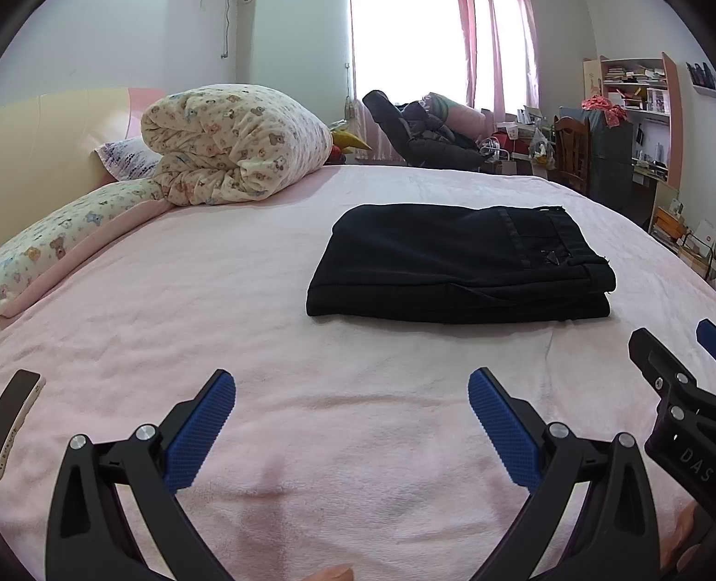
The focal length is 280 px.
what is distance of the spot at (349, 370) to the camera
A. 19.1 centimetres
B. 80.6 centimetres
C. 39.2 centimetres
A
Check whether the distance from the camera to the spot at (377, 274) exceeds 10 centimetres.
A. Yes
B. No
A
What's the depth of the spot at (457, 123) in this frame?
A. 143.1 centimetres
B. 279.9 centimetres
A
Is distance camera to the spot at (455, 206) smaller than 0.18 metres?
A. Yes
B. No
B
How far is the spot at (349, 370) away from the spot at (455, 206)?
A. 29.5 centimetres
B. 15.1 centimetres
A
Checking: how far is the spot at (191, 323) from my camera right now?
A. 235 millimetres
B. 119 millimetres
A
